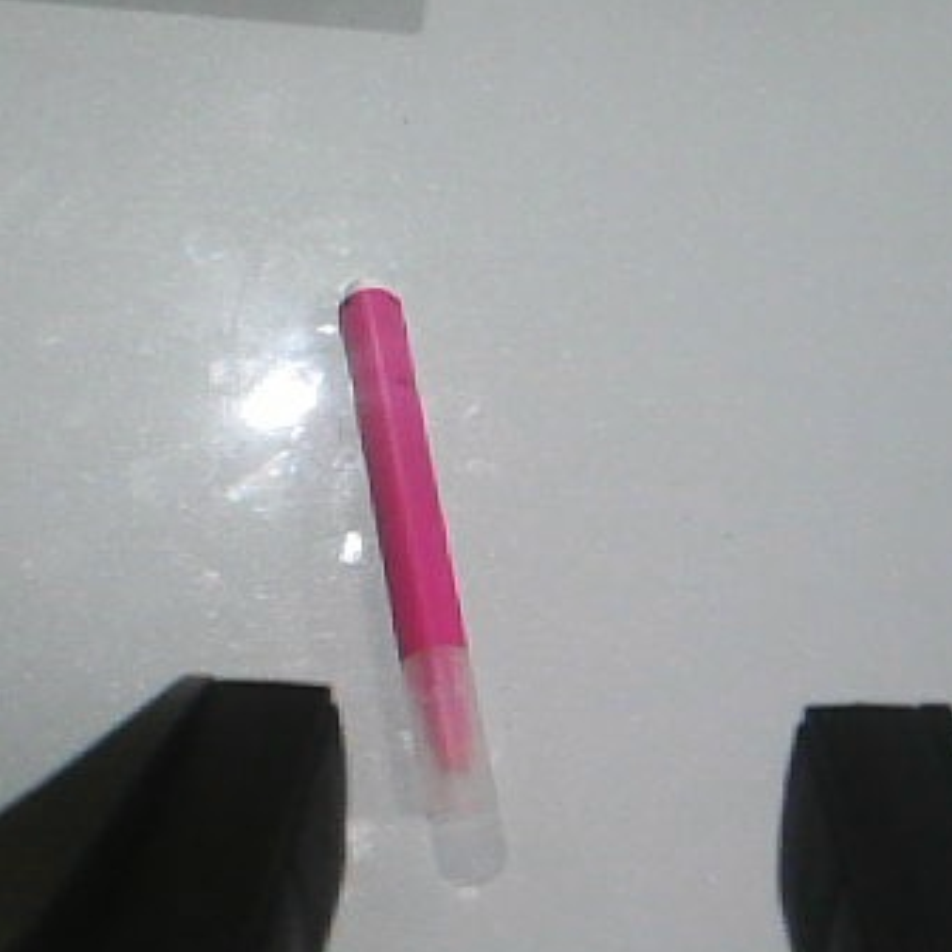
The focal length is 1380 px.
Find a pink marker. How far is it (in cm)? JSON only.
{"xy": [394, 430], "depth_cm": 32.1}
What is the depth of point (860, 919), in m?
0.088
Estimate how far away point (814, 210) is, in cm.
37.5
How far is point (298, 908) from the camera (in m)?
0.099
